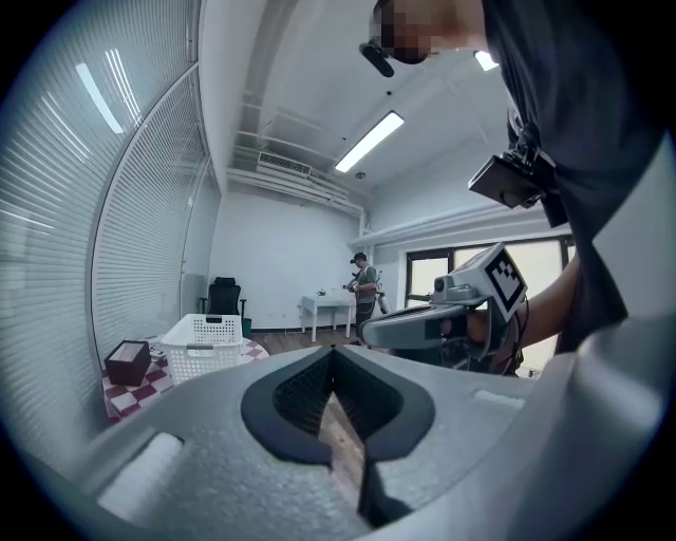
Query: How far is the spot at (463,196) from where the picture was taken in meters? Leave out the unit.
Result: 1.88
Query: How far is the spot at (302,260) from where the picture was taken in meters? Leave out the unit.
Result: 3.22
Query: How far is the spot at (239,212) from where the picture was taken in meters? Leave out the unit.
Result: 2.61
Query: How far is the spot at (446,188) from where the picture was taken in meters? Leave out the unit.
Result: 2.10
Query: How far is the spot at (301,166) from where the picture was taken in meters? Leave out the unit.
Result: 2.36
